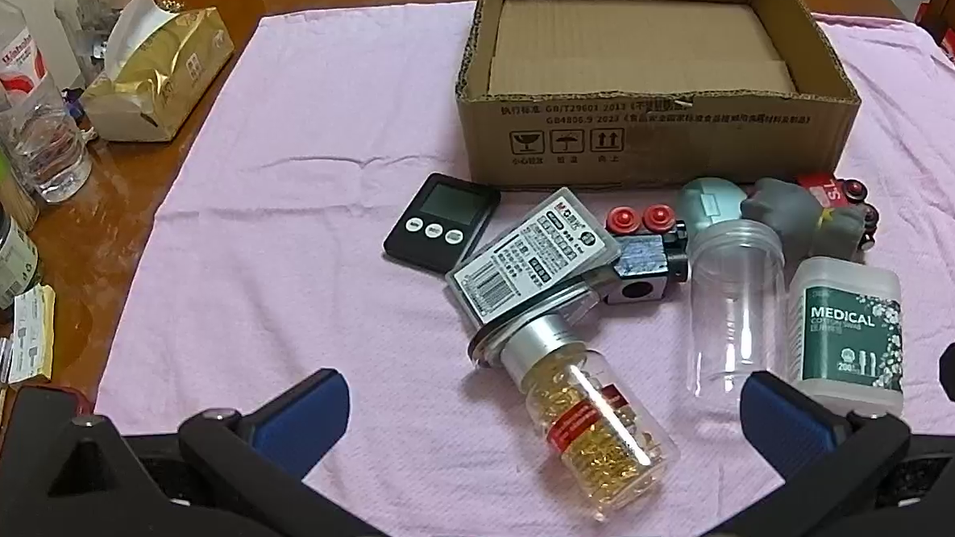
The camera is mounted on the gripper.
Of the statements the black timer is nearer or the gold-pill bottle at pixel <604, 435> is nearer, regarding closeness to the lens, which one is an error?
The black timer is nearer
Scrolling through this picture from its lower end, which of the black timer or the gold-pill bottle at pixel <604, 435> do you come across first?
The gold-pill bottle
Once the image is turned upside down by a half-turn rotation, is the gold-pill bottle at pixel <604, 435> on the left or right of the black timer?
Left
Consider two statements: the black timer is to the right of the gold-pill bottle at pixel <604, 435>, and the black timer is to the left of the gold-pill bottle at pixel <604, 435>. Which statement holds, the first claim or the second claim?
The second claim
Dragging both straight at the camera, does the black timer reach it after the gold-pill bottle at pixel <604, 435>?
Yes
